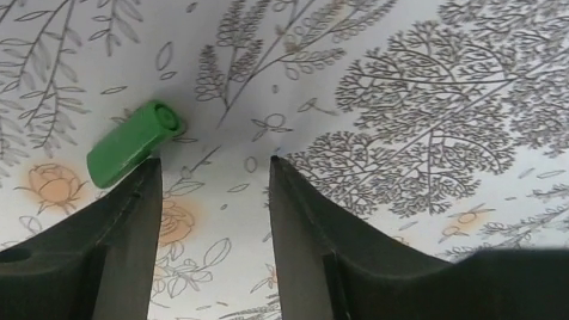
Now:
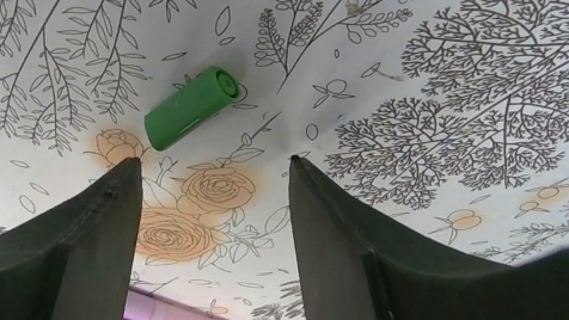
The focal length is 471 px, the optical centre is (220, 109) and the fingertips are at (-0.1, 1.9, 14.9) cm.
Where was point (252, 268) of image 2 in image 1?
[191, 303]
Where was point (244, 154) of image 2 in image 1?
[184, 187]
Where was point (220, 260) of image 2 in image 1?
[158, 296]
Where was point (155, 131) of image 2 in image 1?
[95, 165]
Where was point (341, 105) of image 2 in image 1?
[279, 139]
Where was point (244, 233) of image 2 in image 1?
[183, 267]
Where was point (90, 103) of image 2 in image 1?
[23, 137]
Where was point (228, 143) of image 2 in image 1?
[168, 177]
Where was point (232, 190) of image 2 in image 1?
[171, 224]
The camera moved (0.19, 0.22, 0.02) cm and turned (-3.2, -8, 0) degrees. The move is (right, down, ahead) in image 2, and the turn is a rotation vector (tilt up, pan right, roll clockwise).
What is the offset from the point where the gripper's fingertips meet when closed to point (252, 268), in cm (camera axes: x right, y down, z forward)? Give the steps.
Same point in image 1: (191, 303)
Lens distortion: small
Without the rotation = (191, 303) rotated by (3.2, 8, 0) degrees = (257, 273)
Shift in x = 257 - 252 = 5 px, too small to triangulate
Estimated depth: about 21.6 cm
Right of the camera = (x - centre x) * depth / focal length = (252 - 220) * 21.6 / 471 = 1.5 cm
Down from the camera = (y - centre y) * depth / focal length = (268 - 109) * 21.6 / 471 = 7.3 cm
From the fingertips = (right, down, depth) - fingertips = (1.5, 7.3, 21.6) - (-0.1, 1.9, 14.9) = (1.6, 5.4, 6.7) cm
Would the fingertips close on that exact spot? no
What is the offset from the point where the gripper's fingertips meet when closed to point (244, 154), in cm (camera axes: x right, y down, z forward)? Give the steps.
Same point in image 1: (184, 187)
Lens distortion: small
Without the rotation = (184, 187) rotated by (3.2, 8, 0) degrees = (250, 160)
Shift in x = 250 - 244 = 6 px, too small to triangulate
Estimated depth: about 16.0 cm
Right of the camera = (x - centre x) * depth / focal length = (244 - 220) * 16.0 / 471 = 0.8 cm
Down from the camera = (y - centre y) * depth / focal length = (154 - 109) * 16.0 / 471 = 1.5 cm
From the fingertips = (right, down, depth) - fingertips = (0.8, 1.5, 16.0) - (-0.1, 1.9, 14.9) = (0.9, -0.4, 1.1) cm
Would the fingertips close on that exact spot? maybe
